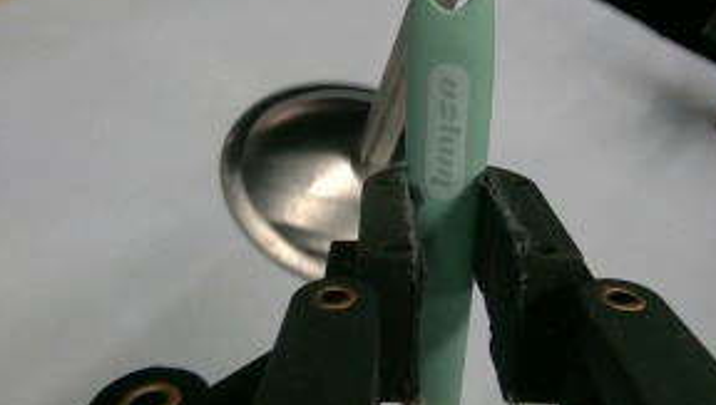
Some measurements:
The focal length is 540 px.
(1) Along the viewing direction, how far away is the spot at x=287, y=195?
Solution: 26.8 cm
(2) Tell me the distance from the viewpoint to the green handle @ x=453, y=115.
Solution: 9.4 cm
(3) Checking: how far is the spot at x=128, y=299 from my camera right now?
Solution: 22.4 cm
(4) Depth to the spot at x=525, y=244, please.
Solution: 7.7 cm
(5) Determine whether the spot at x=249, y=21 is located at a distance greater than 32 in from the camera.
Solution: No
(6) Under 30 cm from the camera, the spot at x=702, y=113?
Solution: No
